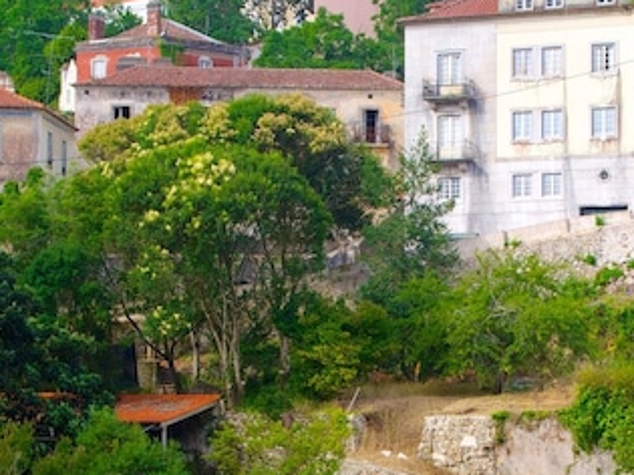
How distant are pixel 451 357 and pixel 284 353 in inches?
177

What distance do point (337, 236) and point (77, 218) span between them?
24.4 feet

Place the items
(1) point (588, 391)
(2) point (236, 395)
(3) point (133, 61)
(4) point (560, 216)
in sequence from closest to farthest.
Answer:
(1) point (588, 391) → (2) point (236, 395) → (4) point (560, 216) → (3) point (133, 61)

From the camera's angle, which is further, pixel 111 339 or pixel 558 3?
pixel 558 3

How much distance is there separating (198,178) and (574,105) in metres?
14.5

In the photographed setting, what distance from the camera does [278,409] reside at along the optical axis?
41.3 metres

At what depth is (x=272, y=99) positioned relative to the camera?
170 ft

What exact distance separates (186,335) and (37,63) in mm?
31222

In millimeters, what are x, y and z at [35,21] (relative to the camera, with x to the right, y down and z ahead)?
(-11732, -9039, 76091)

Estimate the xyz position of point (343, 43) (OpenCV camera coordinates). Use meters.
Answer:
(1.02, -7.41, 68.74)

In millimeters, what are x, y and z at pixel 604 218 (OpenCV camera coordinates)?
(7287, -486, 45211)

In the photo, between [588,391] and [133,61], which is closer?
[588,391]

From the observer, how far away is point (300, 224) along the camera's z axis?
4317cm

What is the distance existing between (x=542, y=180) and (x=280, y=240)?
1205 centimetres

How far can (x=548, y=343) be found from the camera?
40214 mm

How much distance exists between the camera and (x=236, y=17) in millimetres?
79860

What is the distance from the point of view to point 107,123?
56.1 meters

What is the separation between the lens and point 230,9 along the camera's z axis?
262 feet

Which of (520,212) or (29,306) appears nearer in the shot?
(29,306)

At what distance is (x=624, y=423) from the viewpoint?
34804 mm

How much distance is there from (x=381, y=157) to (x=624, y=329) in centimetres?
1662

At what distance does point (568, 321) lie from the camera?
4010 centimetres

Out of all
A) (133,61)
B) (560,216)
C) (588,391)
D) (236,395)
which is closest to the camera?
(588,391)
